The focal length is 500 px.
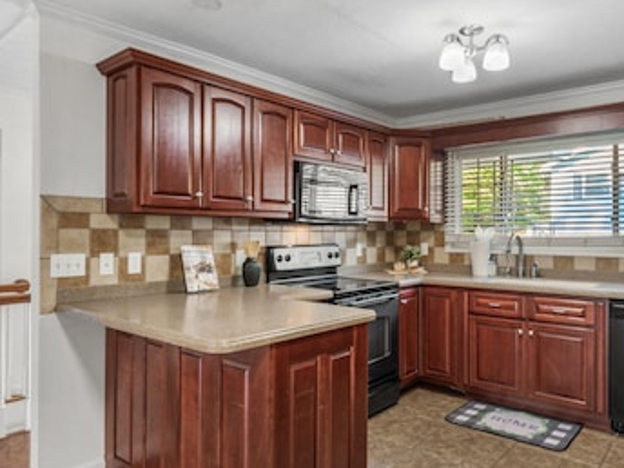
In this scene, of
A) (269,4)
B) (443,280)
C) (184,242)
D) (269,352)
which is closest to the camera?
(269,352)

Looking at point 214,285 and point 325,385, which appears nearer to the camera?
point 325,385

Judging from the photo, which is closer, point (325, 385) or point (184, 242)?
point (325, 385)

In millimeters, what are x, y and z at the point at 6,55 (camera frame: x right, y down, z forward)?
(-1991, -1175, 3389)

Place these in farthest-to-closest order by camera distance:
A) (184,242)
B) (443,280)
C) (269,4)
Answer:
1. (443,280)
2. (184,242)
3. (269,4)

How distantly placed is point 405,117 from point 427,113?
0.25 metres

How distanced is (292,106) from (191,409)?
6.56ft

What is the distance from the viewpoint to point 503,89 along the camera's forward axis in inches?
151

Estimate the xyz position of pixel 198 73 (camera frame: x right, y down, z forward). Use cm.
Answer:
(-61, -88, 276)

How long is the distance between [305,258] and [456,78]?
1.72 meters

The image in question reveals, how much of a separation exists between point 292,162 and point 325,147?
1.18 ft

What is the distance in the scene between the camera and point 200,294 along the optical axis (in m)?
2.93

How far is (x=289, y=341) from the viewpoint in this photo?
1.89 metres

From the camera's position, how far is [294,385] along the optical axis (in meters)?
1.93

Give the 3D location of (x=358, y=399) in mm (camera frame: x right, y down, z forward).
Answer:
(214, 738, 2226)

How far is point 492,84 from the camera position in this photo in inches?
146

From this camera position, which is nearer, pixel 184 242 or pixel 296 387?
pixel 296 387

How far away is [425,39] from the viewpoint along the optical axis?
113 inches

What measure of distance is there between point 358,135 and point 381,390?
192cm

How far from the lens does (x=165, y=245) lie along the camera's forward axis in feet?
9.81

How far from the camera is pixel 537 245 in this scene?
3976 mm

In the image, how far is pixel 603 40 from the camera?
2798 mm

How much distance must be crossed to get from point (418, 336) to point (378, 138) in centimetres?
165
